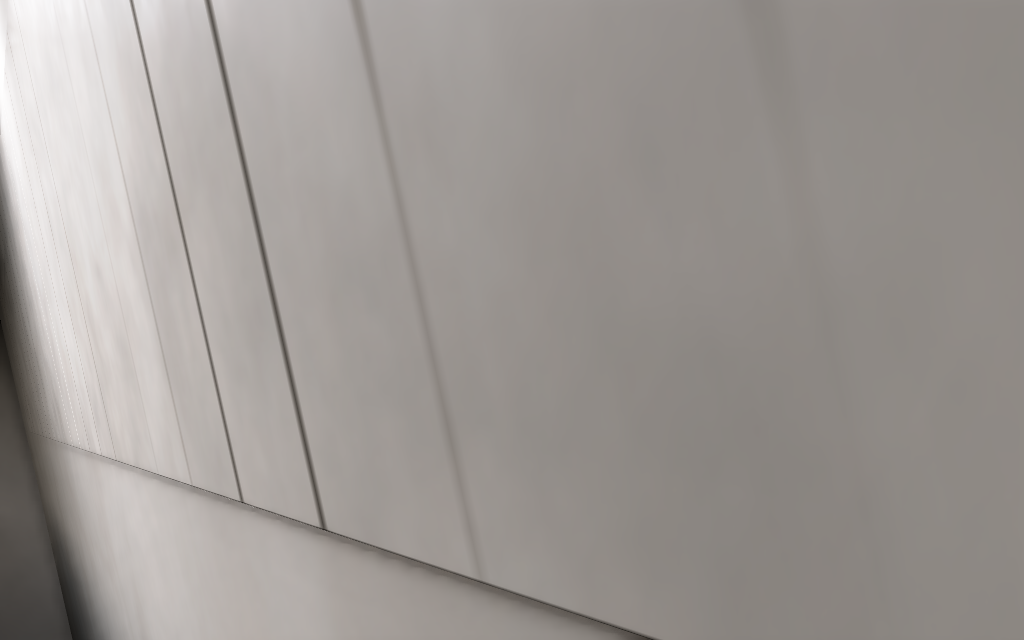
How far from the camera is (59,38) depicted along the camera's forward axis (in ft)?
2.621

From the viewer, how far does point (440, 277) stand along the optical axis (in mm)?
264

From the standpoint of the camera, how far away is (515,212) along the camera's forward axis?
0.730ft

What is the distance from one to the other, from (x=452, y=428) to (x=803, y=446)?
0.450 feet

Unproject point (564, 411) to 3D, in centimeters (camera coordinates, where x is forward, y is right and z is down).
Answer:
(22.1, 1.3, 2.2)

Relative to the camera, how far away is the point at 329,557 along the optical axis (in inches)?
16.82

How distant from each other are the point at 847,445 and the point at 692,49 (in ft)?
0.244

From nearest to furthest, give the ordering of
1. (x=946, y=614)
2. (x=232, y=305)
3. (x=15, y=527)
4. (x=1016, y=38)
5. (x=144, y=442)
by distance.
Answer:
(x=1016, y=38) → (x=946, y=614) → (x=232, y=305) → (x=144, y=442) → (x=15, y=527)

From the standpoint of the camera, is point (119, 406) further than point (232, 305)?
Yes

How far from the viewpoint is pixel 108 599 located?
161.1 centimetres

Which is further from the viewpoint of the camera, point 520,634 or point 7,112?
point 7,112

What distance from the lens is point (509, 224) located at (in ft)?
0.742

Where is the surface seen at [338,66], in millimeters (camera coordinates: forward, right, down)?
(297, -57, -83)

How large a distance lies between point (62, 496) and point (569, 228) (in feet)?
7.700

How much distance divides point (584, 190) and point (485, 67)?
4.7 centimetres

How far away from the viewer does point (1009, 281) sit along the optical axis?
122mm

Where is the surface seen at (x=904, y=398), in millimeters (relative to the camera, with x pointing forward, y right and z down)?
(139, 61, 12)

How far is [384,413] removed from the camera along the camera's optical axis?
1.052 ft

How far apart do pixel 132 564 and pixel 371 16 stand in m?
1.081

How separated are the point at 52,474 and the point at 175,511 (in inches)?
74.70

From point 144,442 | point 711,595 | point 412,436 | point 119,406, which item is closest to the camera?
point 711,595

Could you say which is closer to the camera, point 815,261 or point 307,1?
point 815,261

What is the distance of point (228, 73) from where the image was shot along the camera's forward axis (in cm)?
39.9
